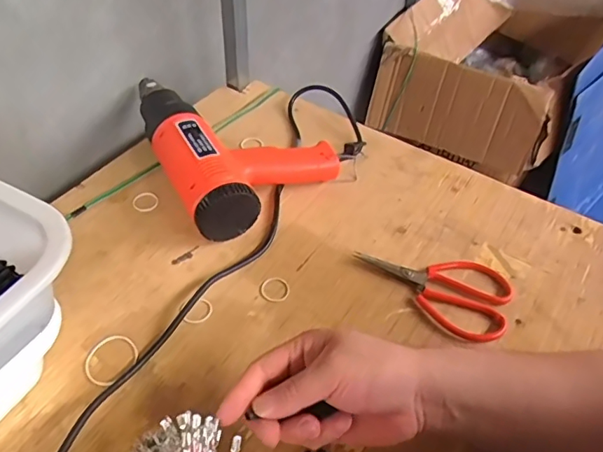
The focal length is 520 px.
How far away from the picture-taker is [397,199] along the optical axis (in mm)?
619

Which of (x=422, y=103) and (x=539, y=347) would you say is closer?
(x=539, y=347)

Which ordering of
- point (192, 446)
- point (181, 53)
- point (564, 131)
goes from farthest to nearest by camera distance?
point (564, 131) → point (181, 53) → point (192, 446)

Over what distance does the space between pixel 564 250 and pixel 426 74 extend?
889 millimetres

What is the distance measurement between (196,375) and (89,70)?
16.51 inches

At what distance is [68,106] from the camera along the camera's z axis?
2.105 ft

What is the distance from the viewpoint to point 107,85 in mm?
688

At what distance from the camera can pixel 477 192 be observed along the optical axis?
2.087 feet

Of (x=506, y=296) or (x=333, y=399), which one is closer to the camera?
(x=333, y=399)

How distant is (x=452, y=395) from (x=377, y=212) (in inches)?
10.46

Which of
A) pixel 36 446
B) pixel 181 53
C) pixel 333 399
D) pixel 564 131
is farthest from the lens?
pixel 564 131

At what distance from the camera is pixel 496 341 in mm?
494

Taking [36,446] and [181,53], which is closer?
[36,446]

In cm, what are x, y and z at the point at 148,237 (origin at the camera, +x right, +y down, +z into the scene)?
(-16.8, 1.3, 56.9)

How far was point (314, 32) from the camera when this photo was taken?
4.021 ft

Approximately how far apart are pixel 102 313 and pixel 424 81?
1.113 meters

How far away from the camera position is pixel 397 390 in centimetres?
36.0

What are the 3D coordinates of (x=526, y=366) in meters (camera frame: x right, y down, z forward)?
(0.166, 0.104, 0.383)

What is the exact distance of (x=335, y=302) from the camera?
1.716 feet

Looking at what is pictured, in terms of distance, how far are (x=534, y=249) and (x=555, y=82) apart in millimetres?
864

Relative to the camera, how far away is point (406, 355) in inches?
14.86

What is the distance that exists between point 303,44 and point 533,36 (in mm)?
1108

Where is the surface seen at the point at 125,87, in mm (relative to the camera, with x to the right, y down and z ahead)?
(-242, -191, 715)
